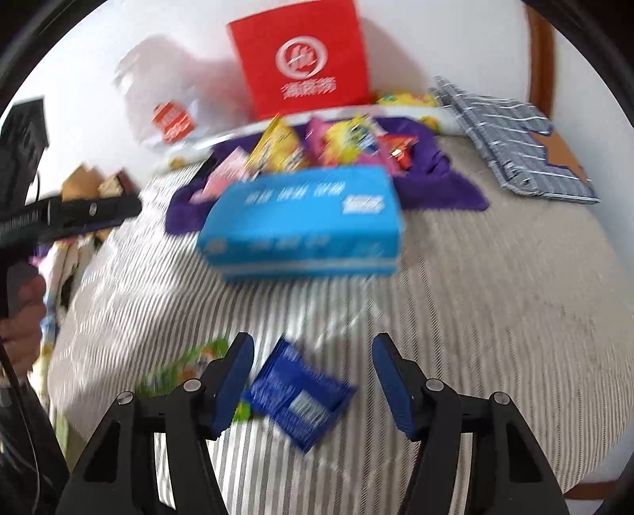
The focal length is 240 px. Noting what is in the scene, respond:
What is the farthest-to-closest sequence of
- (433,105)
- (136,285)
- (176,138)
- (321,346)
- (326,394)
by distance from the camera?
(176,138) > (433,105) > (136,285) > (321,346) > (326,394)

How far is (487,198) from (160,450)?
424 millimetres

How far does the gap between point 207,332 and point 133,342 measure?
10.1 centimetres

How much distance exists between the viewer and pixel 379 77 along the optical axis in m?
0.396

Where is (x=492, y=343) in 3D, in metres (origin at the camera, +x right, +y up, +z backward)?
(0.133, -0.050, -0.140)

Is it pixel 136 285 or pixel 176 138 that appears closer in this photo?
pixel 136 285

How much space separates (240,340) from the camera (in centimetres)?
10.4

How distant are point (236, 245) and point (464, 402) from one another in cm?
16.8

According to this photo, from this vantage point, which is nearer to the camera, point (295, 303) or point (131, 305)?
point (295, 303)

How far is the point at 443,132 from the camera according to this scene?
33.4 centimetres

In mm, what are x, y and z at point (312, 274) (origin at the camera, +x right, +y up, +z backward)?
(0, 1, -198)

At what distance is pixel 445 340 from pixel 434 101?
49.3cm

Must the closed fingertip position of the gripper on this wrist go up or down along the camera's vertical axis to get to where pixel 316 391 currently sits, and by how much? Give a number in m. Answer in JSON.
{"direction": "down", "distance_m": 0.034}

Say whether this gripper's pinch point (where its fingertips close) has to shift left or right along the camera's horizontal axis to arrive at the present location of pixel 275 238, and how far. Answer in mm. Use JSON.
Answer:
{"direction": "left", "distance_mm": 27}

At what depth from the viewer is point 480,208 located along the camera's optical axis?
218 mm

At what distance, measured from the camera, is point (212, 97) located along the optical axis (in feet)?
1.156

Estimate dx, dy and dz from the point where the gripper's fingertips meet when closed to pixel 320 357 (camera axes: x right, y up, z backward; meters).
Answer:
(0.004, -0.021, -0.035)

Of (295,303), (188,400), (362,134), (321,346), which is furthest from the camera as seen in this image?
(362,134)

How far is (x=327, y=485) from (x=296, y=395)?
0.066 meters

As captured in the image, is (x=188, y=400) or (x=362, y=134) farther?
(x=362, y=134)

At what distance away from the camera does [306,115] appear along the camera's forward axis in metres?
0.360

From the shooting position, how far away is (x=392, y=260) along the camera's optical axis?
0.175m

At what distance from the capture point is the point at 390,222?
0.502 ft

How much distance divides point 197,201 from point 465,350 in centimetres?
32.8

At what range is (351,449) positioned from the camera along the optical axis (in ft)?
0.402

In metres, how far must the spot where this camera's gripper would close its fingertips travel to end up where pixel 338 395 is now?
0.041

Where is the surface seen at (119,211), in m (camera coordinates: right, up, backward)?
(-0.127, 0.042, -0.119)
